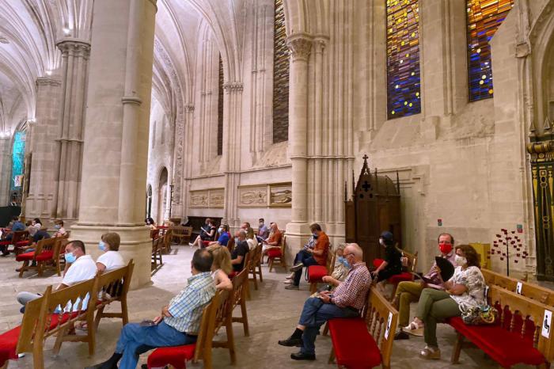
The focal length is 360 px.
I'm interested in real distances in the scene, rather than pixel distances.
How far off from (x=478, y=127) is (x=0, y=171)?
129 ft

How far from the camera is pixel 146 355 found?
148 inches

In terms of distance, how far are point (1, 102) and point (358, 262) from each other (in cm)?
3878

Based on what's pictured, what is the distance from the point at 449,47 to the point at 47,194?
16.4 meters

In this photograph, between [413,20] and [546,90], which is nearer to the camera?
[546,90]

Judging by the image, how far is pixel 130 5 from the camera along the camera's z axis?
23.8 feet

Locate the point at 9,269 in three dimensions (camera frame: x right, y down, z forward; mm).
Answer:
(-6647, 2111, 8945)

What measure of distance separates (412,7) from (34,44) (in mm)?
18499

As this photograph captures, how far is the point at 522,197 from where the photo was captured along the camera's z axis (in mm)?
7027

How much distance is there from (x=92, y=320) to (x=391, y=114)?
373 inches

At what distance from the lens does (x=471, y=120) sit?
8547mm

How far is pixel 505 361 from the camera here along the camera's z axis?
2.69m

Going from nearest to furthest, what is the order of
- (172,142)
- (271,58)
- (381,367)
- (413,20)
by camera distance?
(381,367)
(413,20)
(271,58)
(172,142)

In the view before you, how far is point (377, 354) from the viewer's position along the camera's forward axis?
2.65 meters

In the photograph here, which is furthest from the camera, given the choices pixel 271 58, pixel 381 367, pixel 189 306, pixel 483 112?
pixel 271 58

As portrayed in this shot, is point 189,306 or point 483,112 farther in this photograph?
point 483,112

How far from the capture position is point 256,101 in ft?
50.4

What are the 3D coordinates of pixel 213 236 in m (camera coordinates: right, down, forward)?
(-2.35, 1.91, 13.30)

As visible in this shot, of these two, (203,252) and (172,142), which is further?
(172,142)

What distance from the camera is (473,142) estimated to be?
827 cm

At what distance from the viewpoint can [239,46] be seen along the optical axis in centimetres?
1608

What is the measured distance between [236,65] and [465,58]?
9.89 meters

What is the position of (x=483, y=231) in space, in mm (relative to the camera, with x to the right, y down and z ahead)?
(4588, 1048, 8023)
